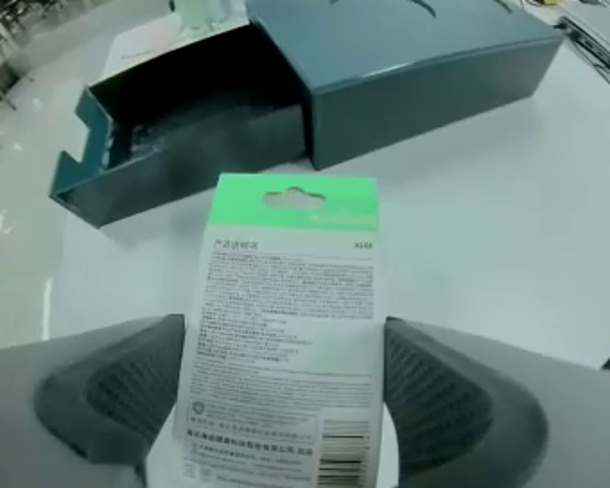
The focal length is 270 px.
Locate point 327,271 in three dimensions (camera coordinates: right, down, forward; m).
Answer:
(0.009, 0.011, 0.110)

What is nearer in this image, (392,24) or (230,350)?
(230,350)

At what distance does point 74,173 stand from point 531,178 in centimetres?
33.6

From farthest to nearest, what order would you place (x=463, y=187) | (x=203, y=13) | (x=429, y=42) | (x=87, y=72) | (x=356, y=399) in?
(x=87, y=72), (x=203, y=13), (x=463, y=187), (x=429, y=42), (x=356, y=399)

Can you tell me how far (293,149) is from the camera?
0.170 m

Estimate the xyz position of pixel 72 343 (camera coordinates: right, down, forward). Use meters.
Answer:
(-0.068, 0.034, 0.066)

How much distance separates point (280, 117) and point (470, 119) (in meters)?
0.162

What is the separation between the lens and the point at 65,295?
0.156 m

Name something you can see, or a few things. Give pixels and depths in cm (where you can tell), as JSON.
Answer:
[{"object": "open box", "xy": [300, 87], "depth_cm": 12.7}, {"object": "white table", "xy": [553, 201]}]

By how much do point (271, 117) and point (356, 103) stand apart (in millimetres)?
48

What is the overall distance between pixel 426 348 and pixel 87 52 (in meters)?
3.104

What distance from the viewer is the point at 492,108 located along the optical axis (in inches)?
7.45

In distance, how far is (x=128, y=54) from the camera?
26.3 centimetres

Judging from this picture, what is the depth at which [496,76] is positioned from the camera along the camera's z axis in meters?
0.151

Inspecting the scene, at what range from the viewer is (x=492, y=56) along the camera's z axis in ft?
0.434

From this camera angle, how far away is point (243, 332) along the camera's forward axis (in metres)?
0.106

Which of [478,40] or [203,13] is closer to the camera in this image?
[478,40]

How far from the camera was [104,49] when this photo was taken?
1.613m
